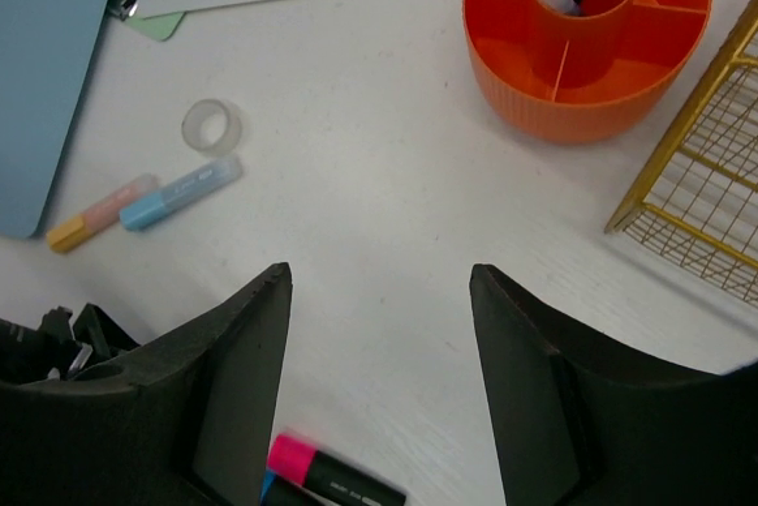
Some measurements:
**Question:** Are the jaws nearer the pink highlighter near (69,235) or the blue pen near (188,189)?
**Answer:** the blue pen

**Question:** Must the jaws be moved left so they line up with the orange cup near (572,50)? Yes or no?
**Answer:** no

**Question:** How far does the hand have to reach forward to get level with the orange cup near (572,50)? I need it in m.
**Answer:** 0.202 metres

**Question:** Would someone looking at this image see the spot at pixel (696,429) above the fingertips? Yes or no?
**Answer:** no

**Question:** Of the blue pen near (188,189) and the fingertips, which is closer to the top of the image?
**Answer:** the blue pen near (188,189)

